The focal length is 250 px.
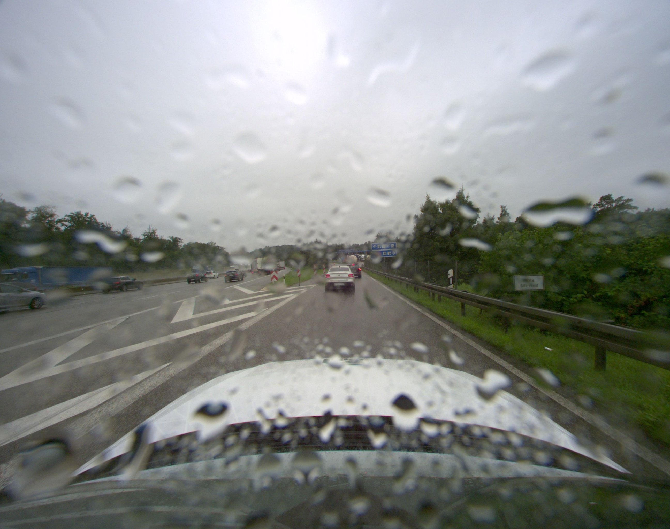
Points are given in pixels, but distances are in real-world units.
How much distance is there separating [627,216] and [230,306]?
99.4 meters

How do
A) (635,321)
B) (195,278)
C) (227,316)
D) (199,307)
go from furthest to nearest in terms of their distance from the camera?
(195,278) → (199,307) → (227,316) → (635,321)

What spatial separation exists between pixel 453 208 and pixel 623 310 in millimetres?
14713

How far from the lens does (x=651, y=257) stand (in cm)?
485

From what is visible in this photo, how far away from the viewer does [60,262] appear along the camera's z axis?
7879cm

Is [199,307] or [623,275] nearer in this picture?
[623,275]

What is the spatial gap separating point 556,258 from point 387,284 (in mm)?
13813

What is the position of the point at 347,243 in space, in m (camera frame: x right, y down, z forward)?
(1.62, -4.08, 54.25)

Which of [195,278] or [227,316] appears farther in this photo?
[195,278]

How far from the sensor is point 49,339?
19.8 ft

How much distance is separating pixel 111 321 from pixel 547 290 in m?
12.2

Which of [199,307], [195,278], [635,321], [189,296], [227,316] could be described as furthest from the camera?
[195,278]

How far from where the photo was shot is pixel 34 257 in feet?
206

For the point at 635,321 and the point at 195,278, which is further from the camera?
the point at 195,278

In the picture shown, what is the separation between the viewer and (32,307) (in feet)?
45.1

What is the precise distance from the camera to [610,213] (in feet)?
217

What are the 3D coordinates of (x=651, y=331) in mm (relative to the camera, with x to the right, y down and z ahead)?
(5931, 1293, 4767)

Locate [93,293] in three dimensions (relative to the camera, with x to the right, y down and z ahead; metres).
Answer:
(-25.51, 3.14, 25.99)

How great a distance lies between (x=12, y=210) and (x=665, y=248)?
441 ft

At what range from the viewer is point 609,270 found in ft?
17.1

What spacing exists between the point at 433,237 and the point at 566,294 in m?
15.7

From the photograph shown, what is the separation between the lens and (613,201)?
6583 centimetres

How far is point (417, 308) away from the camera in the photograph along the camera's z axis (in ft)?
28.4
